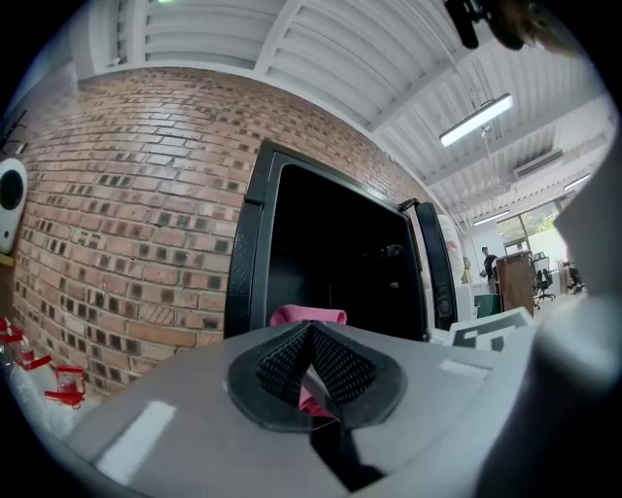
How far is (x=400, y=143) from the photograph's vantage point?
69.43 inches

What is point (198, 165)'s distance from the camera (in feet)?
1.50

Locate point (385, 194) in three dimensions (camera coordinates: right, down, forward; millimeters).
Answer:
(630, -458, 1123)

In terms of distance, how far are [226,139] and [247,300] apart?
78.1cm

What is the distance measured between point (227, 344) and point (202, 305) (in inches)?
16.82

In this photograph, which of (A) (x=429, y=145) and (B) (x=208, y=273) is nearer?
(B) (x=208, y=273)

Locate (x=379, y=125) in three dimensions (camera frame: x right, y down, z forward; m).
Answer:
(0.860, -1.530, 1.423)

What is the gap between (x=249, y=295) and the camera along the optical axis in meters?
0.12

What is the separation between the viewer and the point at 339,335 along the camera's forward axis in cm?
8.5

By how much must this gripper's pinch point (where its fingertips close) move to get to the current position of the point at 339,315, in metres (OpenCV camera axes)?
(0.023, 0.019, 0.038)

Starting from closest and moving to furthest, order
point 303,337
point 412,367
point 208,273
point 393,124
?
point 412,367
point 303,337
point 208,273
point 393,124

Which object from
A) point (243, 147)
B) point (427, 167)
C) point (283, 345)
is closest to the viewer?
point (283, 345)

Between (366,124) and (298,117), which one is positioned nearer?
(298,117)

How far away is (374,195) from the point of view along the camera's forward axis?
0.891ft

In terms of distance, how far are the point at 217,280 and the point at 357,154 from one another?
1.32 meters

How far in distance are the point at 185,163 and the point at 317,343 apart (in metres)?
0.73

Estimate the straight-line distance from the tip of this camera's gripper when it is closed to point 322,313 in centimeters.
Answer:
4.6

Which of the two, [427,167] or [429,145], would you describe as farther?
[427,167]

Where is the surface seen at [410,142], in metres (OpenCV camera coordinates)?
(1.543, -1.635, 1.717)

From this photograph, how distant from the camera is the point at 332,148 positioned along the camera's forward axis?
36.62 inches

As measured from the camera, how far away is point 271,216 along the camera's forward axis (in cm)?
14.9

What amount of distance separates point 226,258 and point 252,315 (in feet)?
1.31

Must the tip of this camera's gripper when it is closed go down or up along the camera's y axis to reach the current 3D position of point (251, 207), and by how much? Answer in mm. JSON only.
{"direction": "up", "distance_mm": 94}

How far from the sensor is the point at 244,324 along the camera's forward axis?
0.11 metres

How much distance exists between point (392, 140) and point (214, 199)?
2482 mm

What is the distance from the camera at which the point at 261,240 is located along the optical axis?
13.6cm

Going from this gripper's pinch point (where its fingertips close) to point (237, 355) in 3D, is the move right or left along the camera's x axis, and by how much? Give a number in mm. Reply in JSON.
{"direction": "left", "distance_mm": 45}
